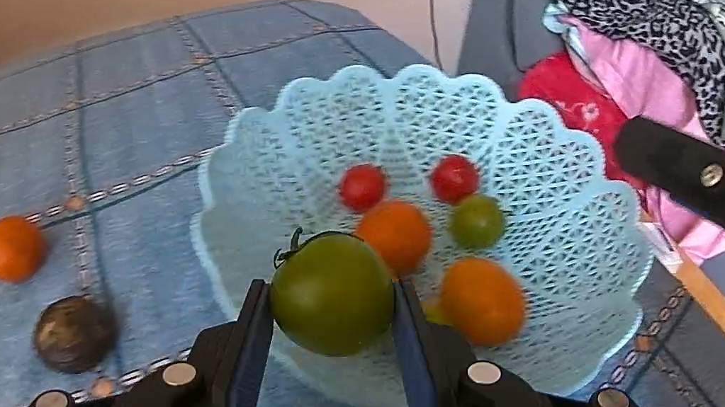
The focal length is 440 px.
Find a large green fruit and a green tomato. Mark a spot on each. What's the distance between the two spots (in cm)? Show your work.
Large green fruit: pixel (329, 292), depth ~ 10.7 cm
Green tomato: pixel (475, 219), depth ~ 21.6 cm
Difference in the image plane ~ 7.6 cm
Depth difference = 21.6 - 10.7 = 10.9 cm
Distance = sqrt(difference in the image plane**2 + depth difference**2) = sqrt(7.6**2 + 10.9**2) = 13.3 cm
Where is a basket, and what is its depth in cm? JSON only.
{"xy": [574, 244], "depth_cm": 20.6}
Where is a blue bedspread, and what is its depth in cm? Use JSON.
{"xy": [62, 126], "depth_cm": 30.1}
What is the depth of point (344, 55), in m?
0.385
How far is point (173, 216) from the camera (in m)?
0.244
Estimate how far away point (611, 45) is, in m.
1.053
